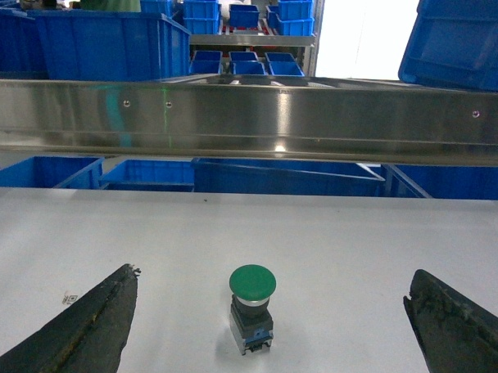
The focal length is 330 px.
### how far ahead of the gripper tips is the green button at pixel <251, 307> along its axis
0.105 m

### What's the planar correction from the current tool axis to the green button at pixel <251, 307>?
0.003 m to the left / 0.131 m down

